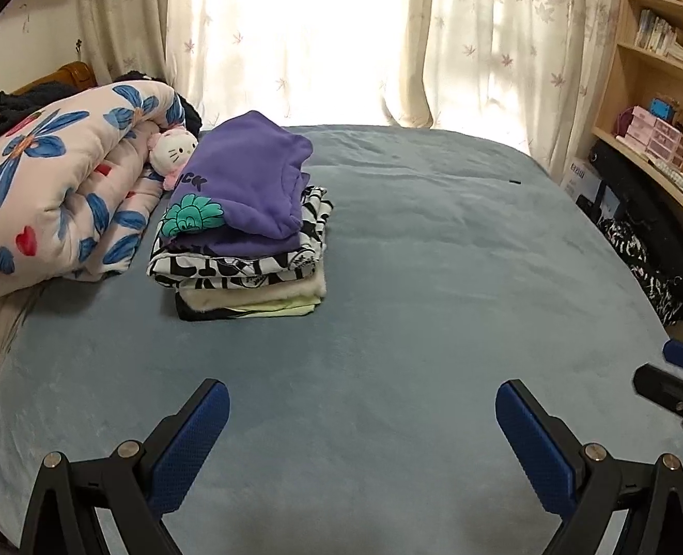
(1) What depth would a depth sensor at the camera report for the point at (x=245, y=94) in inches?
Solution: The depth is 44.8 in.
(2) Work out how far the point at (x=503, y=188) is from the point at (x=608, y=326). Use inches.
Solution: About 21.8 in, straight-line.
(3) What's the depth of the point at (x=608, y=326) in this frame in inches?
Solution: Depth: 20.8 in.
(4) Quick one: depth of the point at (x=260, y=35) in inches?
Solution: The depth is 38.3 in.
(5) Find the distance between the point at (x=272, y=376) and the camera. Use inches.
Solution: Depth: 18.2 in.
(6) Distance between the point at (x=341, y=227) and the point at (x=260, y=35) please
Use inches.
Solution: The distance is about 37.3 in.
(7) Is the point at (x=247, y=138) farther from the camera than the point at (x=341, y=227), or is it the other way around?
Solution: Farther: the point at (x=341, y=227)
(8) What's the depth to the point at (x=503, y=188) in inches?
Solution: Depth: 35.6 in.
